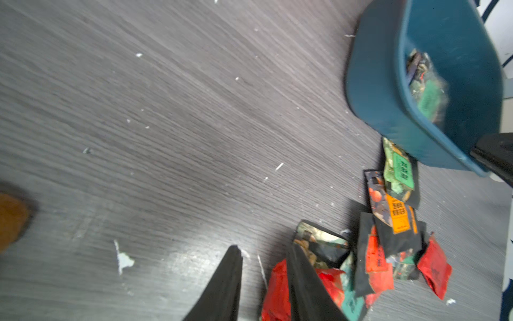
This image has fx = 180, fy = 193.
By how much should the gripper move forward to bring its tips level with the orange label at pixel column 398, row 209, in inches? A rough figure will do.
4 in
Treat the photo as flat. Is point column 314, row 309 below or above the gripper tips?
below
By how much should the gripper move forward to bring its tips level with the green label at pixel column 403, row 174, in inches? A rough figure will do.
5 in
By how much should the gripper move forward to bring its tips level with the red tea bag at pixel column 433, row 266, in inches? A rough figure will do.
4 in
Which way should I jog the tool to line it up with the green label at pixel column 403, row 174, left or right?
right
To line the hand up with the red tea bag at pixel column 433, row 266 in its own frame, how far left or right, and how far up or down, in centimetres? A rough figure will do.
26 cm to the right, then 17 cm down
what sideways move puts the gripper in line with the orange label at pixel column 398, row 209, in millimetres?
169 mm to the right
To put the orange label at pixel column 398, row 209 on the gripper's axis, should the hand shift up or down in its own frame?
down
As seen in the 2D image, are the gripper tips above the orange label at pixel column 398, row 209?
no
